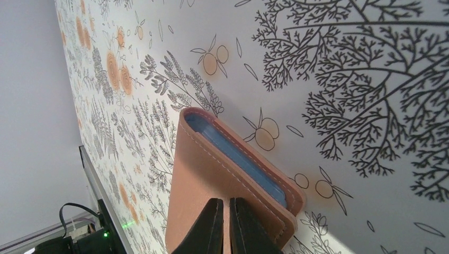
Along the tool axis, the card holder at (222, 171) sits beyond the tool tip by 0.008 metres.
I need to move sideways to line up with the card holder, and the move is 0.004 metres left.
For the jaws to point directly at the card holder, the camera frame direction is up.
Laterally, the blue credit card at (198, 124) lies away from the gripper tips by 0.017 metres left.
The vertical component of the blue credit card's offset from the gripper axis, in the wrist image, is 0.024 metres up.
Looking down the gripper's axis, the fingertips are behind the blue credit card by 0.034 metres.
